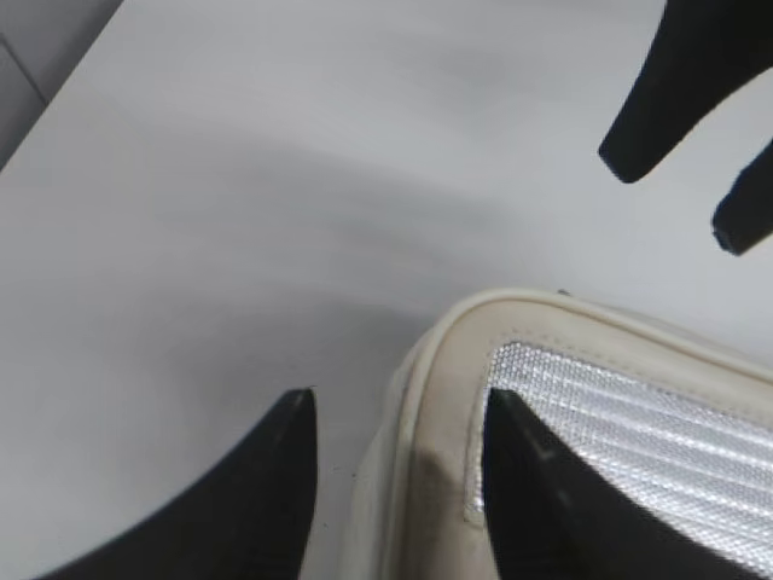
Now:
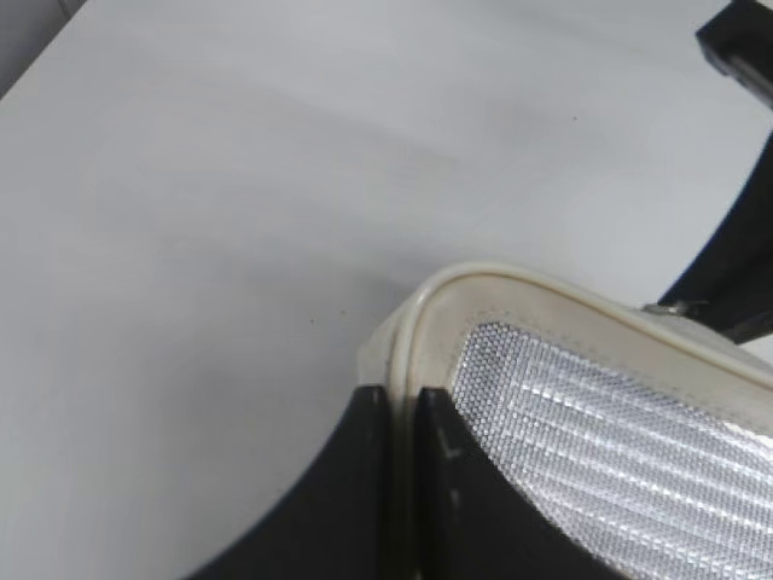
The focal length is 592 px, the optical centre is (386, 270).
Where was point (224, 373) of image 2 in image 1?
[219, 420]
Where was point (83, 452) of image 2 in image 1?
[94, 510]
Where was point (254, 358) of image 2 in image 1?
[246, 401]
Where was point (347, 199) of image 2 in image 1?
[318, 242]
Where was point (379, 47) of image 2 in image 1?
[334, 98]
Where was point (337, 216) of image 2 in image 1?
[311, 259]
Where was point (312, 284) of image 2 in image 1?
[293, 325]
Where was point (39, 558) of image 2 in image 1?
out of view
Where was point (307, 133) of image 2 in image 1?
[275, 185]
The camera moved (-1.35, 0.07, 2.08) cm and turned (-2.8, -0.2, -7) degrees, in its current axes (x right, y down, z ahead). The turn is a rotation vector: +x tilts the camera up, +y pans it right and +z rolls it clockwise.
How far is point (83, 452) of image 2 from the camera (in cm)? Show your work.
Match in image 1: (94, 510)
Lens distortion: small
Without the rotation = (94, 510) rotated by (2.8, 0.2, 7) degrees = (77, 440)
Parallax in y = 440 − 452 = -12 px
Pixels from centre = 440 − 270 = 170 px
Depth = (focal length × move down − pixels from centre × move ahead) ÷ parallax = (592 × 0.07 − 170 × 2.08) ÷ (-12) = (41.44 − 353.6) ÷ (-12) = -312.16 ÷ (-12) = 26.0 cm
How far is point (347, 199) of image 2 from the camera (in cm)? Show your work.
Match in image 1: (318, 242)
Lens distortion: small
Without the rotation = (318, 242) rotated by (2.8, 0.2, 7) degrees = (326, 205)
Parallax in x = 326 − 347 = -21 px
Pixels from centre = 326 − 386 = -60 px
Depth = (focal length × move right − pixels from centre × move ahead) ÷ parallax = (592 × (-1.35) − (-60) × 2.08) ÷ (-21) = (-799.2 − (-124.8)) ÷ (-21) = -674.4 ÷ (-21) = 32.1 cm
